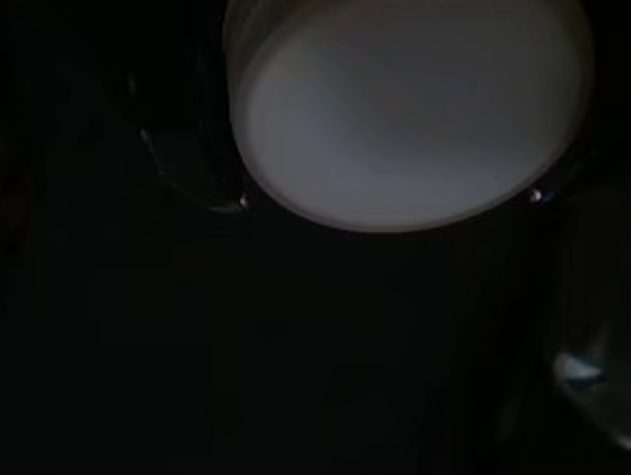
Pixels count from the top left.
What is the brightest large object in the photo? It is a rounded, whitish object whose exact identity is unclear.
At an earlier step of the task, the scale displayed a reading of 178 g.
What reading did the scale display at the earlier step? The scale displayed a reading of 178 g.
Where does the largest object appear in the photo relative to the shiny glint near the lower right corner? Above and to the left of it.
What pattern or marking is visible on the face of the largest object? None; it looks plain.
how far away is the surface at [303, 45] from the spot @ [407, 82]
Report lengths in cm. 1
